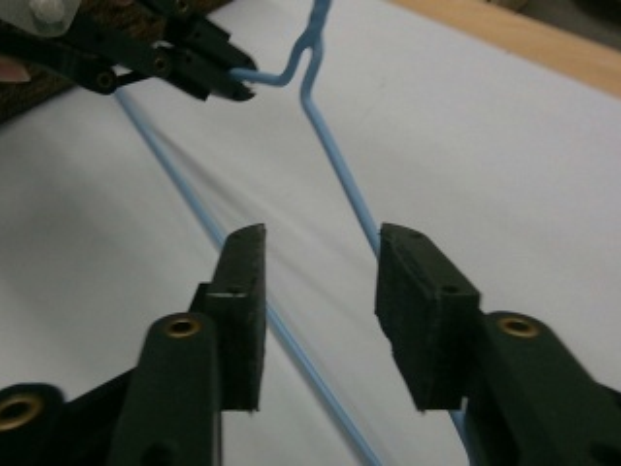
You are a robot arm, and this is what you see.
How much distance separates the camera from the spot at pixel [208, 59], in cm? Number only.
18.2
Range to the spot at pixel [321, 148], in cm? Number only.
27.1
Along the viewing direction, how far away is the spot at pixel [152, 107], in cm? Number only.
29.2
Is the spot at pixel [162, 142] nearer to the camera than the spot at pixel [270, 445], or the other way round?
spot at pixel [270, 445]
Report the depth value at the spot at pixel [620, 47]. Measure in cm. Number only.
132.4
